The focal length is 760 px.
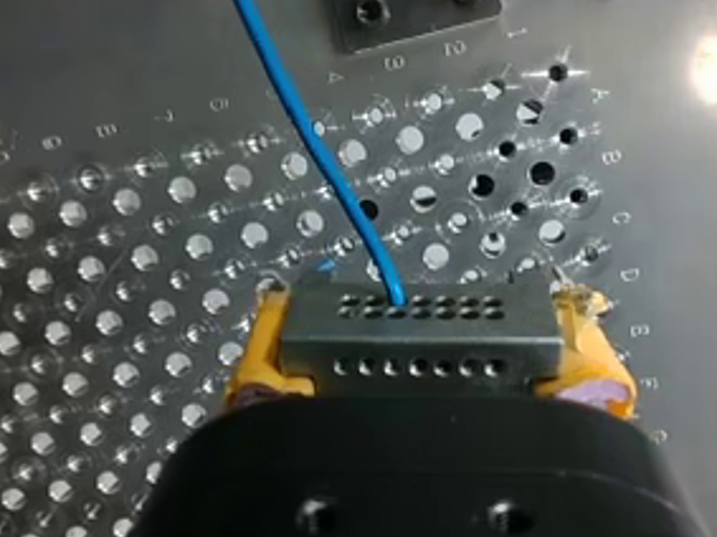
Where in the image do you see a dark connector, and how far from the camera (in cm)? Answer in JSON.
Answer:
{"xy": [416, 345], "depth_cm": 11.4}

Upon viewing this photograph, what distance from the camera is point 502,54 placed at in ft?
0.79

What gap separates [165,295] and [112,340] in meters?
0.03

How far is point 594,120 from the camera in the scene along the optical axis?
0.788 ft

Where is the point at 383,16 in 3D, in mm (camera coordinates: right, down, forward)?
(8, -78, 235)

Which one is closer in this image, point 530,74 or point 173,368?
point 530,74

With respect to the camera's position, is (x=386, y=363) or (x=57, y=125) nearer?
(x=386, y=363)

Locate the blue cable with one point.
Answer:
(305, 130)

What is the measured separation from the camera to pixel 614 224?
0.25 m

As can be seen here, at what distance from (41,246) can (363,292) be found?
0.19 metres

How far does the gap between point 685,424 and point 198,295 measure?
17.7 centimetres

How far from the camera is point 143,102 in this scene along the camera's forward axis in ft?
0.85

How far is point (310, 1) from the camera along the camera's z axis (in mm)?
245

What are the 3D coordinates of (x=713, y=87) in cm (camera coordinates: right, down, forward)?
(11.2, -5.7, 23.3)

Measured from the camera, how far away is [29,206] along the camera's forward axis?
10.82 inches

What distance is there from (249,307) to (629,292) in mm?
132

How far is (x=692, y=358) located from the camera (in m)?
0.25

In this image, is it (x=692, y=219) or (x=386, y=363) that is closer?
(x=386, y=363)

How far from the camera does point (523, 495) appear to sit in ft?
0.24
